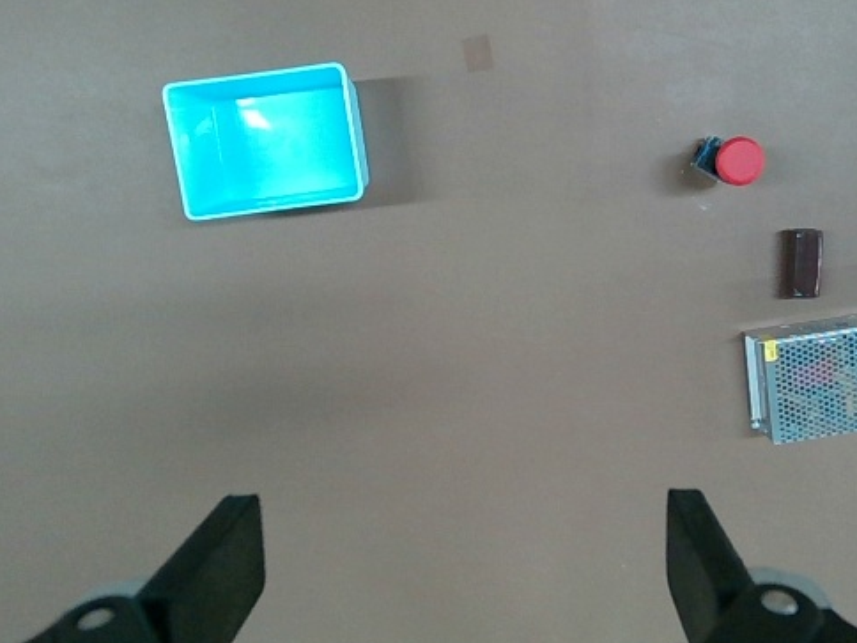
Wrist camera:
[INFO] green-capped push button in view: False
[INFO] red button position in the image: 739,162
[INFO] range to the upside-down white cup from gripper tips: No upside-down white cup visible
